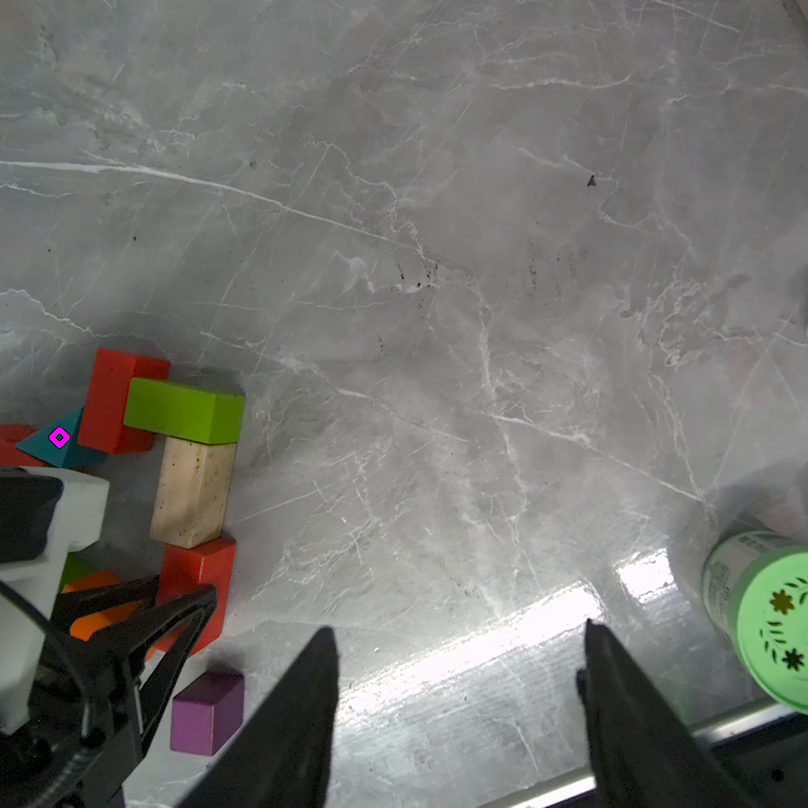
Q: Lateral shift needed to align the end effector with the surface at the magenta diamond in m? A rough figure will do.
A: 0.25 to the left
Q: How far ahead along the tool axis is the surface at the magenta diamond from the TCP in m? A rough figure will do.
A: 0.19
